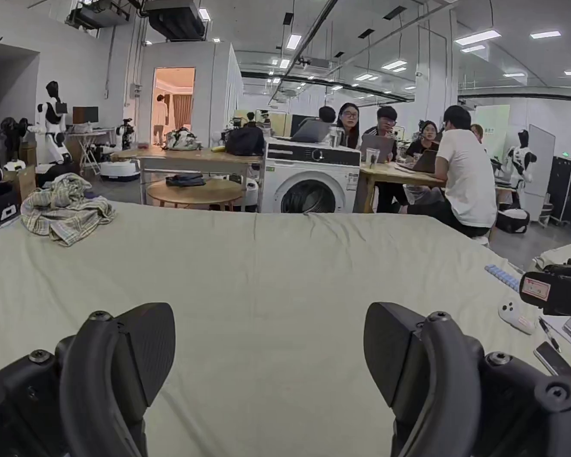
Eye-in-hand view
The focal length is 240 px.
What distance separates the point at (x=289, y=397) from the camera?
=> 31.5 cm
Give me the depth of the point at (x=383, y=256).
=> 76.2 cm
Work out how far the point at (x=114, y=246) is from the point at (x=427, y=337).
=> 76.1 cm
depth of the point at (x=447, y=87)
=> 503.1 cm
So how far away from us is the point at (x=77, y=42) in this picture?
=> 280.5 cm
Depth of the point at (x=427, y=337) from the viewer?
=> 7.7 cm
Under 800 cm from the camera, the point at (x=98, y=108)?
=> yes
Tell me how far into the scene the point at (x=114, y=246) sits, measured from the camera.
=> 60.4 cm
